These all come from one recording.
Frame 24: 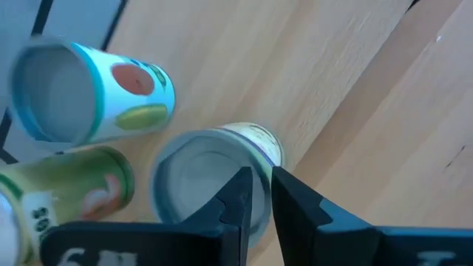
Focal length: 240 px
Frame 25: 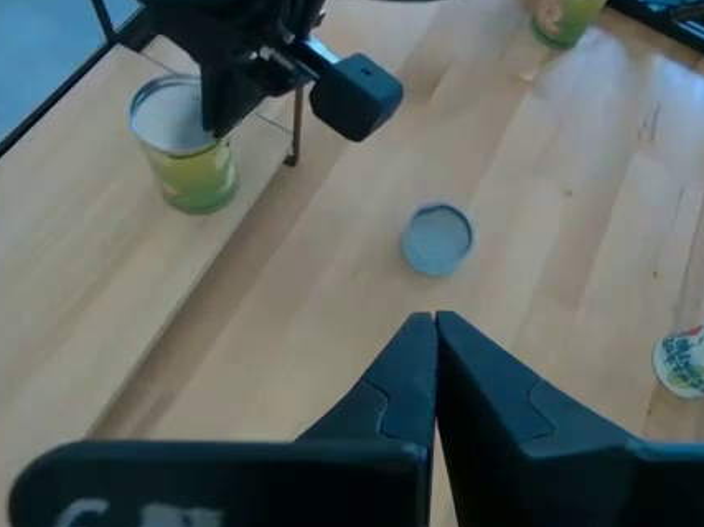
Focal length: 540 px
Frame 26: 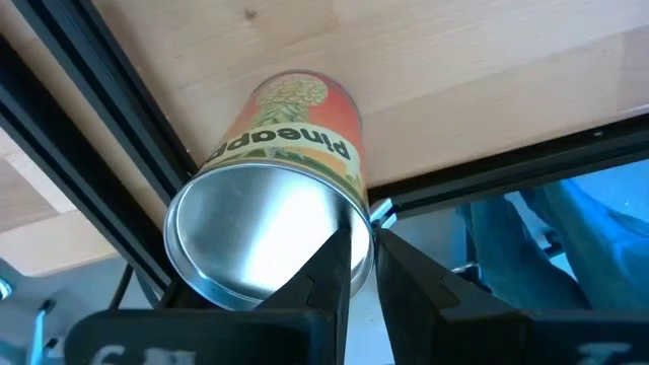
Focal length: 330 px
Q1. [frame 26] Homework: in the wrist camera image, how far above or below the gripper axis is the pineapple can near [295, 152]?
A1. Jog 31 millimetres up.

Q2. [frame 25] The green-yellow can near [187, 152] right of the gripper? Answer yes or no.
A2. no

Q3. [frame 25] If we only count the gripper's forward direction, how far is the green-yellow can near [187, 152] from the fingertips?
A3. 275 millimetres from the fingertips.

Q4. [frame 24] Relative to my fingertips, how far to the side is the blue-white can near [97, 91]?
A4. 88 millimetres left, roughly.

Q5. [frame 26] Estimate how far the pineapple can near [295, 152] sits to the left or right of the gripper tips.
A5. Looks like 20 millimetres left.

